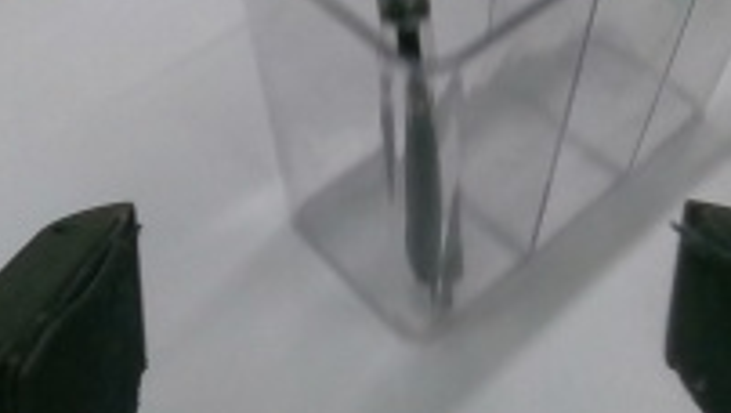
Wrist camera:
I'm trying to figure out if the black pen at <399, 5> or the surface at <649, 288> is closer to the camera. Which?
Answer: When the black pen at <399, 5> and the surface at <649, 288> are compared by distance to the camera, the closer is the black pen at <399, 5>.
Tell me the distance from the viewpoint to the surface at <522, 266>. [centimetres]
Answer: The surface at <522, 266> appears at a camera distance of 22.3 cm.
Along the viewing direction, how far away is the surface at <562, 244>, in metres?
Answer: From the viewpoint of this photo, the surface at <562, 244> is 0.227 m away.
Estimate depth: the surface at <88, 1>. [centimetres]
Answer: From the viewpoint of this photo, the surface at <88, 1> is 29.7 cm away.
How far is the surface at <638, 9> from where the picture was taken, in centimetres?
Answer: The camera sees the surface at <638, 9> at a depth of 16.2 cm.
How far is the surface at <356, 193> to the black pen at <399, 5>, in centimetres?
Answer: distance from the surface at <356, 193> to the black pen at <399, 5> is roughly 4.3 cm
